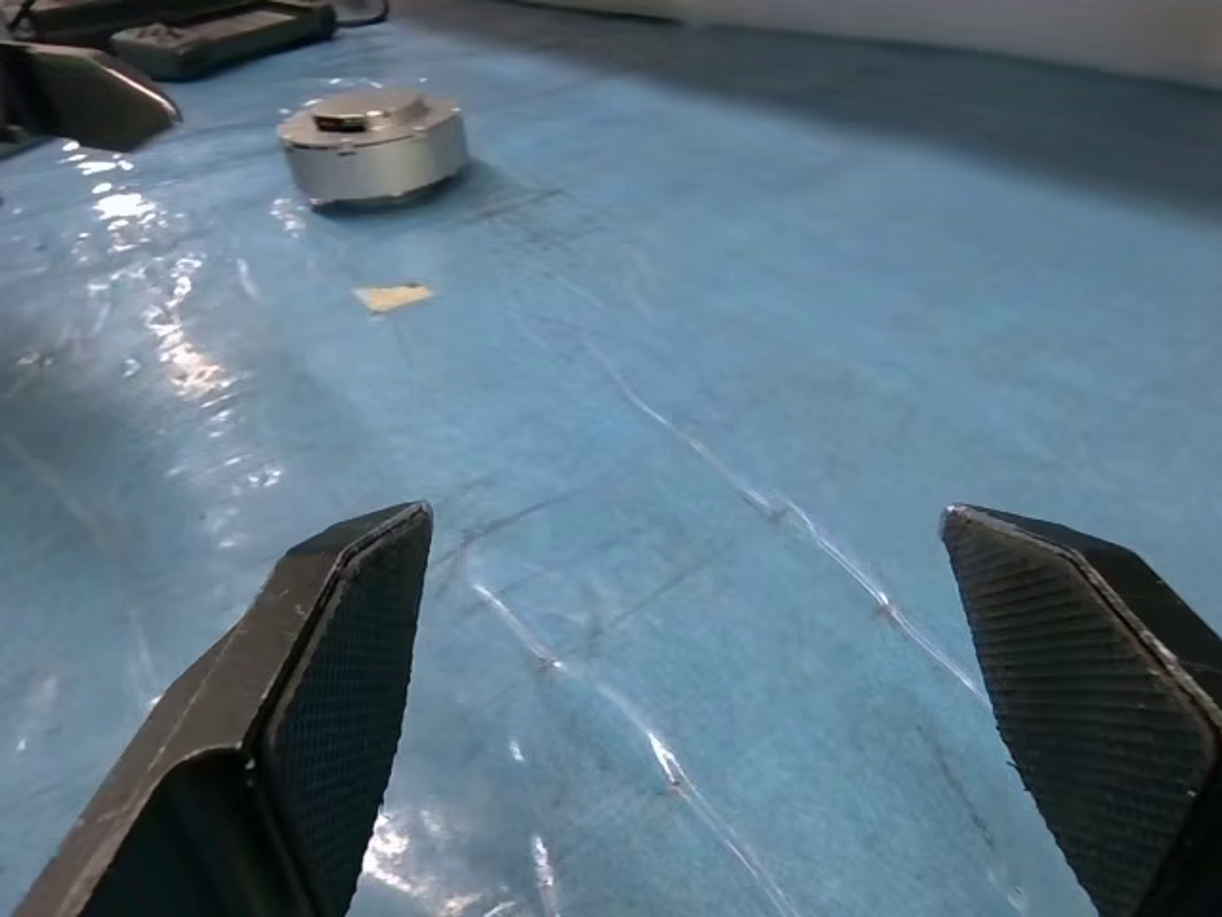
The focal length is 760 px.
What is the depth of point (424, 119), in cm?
35.4
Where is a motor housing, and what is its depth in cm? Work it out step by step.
Position in the image: (373, 142)
Edges: (287, 159), (464, 130)
Apparent span = sqrt((464 - 287)**2 + (159 - 130)**2) = 179 px
Real span ~ 8.4 cm
Depth = focal length * real span / apparent span = 760 * 8.4 / 179 = 35.7 cm
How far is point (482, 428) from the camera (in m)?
0.216
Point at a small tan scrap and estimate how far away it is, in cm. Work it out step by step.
Position in the image: (398, 295)
Edges: (360, 301), (432, 294)
Apparent span = sqrt((432 - 360)**2 + (301 - 294)**2) = 72 px
Real span ~ 2.8 cm
Depth = focal length * real span / apparent span = 760 * 2.8 / 72 = 29.6 cm
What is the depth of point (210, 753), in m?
0.057
